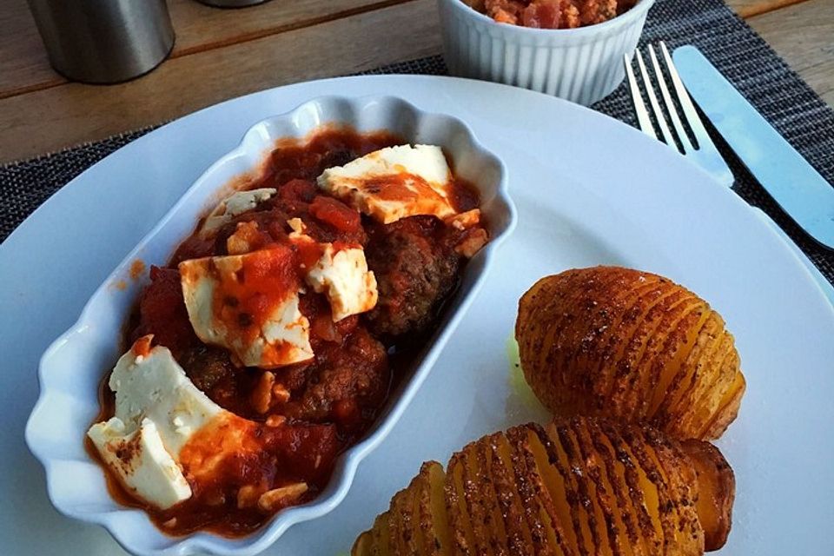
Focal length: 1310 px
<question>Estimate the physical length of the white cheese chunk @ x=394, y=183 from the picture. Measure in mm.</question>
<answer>45</answer>
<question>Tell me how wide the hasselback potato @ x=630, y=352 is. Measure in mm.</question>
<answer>46</answer>
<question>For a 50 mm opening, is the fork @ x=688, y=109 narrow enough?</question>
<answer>Yes</answer>
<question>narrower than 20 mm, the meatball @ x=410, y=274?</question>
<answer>No</answer>
